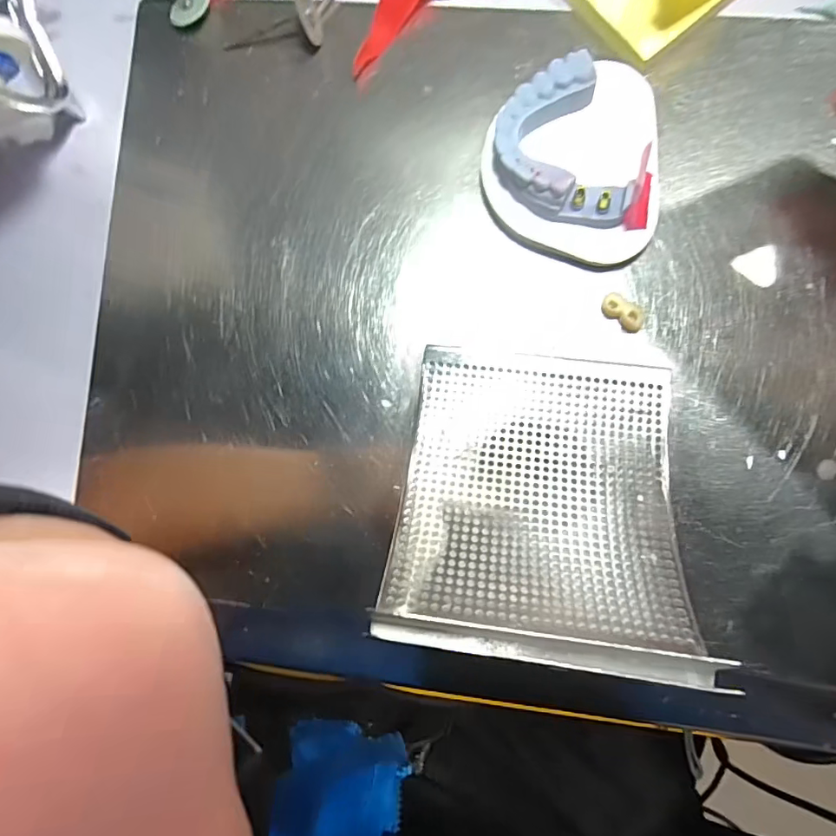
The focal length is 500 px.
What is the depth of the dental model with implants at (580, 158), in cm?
19.5
